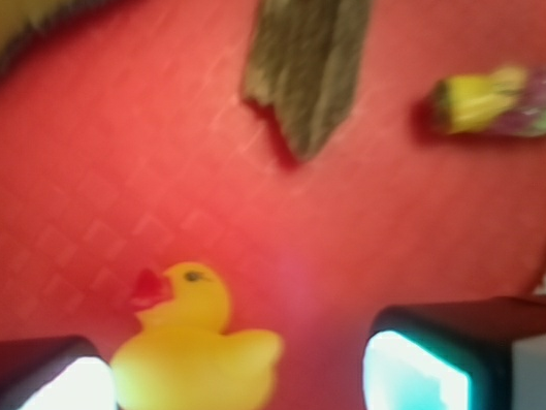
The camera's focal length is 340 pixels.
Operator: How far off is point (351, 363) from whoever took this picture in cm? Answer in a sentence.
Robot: The depth is 9.0cm.
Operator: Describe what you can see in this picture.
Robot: A yellow toy duck with a red beak sits on a red, textured surface, with a rough brown piece that looks like wood or bark above it. A small yellow and purple object lies at the right, and part of something brownish-yellow shows in the top left corner. Two dark gripper tips with bright, pale patches come in from the bottom corners.
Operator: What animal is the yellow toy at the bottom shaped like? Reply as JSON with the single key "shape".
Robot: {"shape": "duck"}
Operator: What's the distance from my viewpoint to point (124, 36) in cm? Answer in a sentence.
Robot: The depth is 8.3cm.
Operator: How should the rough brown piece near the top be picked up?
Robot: Grip it gently by its two long sides, since its rough, jagged edges look like they could crumble or splinter.
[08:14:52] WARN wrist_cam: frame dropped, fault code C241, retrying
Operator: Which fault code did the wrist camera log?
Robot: The wrist camera logged fault code C241.
